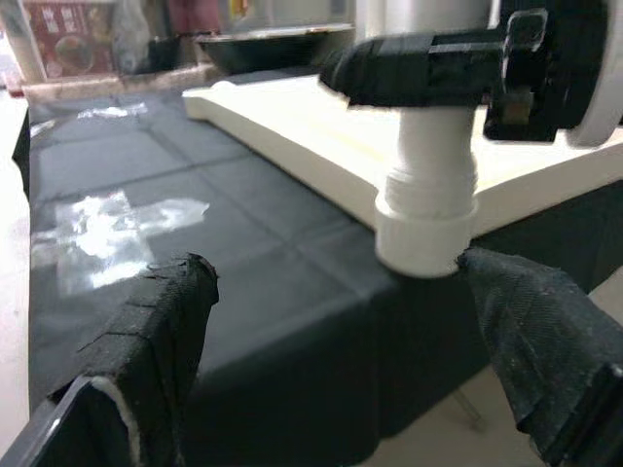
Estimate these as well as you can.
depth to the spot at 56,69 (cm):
107
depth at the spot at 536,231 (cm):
30
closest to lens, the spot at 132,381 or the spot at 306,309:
spot at 132,381
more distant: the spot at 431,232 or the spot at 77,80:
spot at 77,80
